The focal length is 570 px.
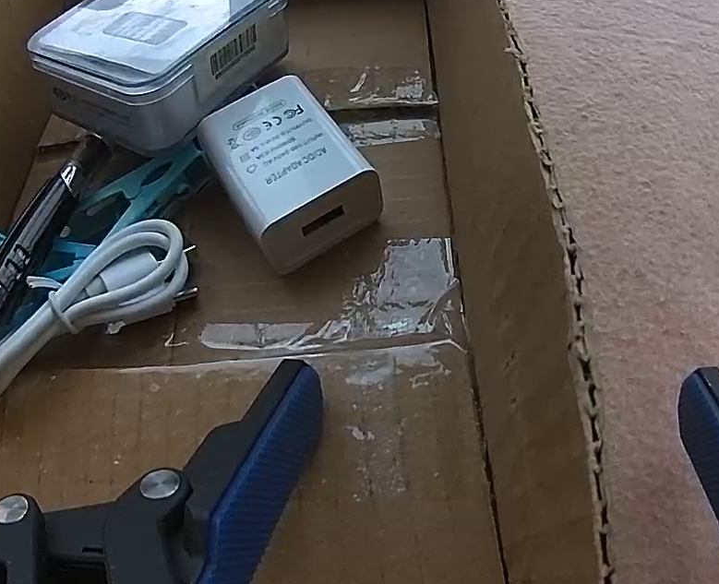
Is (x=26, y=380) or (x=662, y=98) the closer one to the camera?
(x=26, y=380)

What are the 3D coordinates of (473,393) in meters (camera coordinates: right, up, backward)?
(0.026, -0.024, -0.129)

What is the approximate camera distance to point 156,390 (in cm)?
13.8

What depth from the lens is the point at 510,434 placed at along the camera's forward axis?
4.08 inches

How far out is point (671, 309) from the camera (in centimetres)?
13.4

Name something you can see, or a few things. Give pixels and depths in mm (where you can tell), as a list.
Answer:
- white adapter [293,172]: 140 mm
- cardboard box [478,99]: 124 mm
- grey tin case [164,43]: 145 mm
- white cable [100,283]

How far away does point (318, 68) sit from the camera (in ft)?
0.626

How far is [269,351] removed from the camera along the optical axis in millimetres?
142

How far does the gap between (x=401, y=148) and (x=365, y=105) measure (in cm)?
2.1

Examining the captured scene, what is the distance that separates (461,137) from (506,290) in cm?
5.5

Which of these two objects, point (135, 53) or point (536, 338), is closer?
point (536, 338)

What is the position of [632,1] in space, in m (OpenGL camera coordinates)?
(0.115, 0.127, -0.203)

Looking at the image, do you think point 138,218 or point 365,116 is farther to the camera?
point 365,116

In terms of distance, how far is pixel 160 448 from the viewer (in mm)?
130

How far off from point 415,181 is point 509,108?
2.47 inches

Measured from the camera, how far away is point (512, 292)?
101 millimetres

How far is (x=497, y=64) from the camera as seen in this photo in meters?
0.110

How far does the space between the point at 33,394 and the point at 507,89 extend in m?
0.145
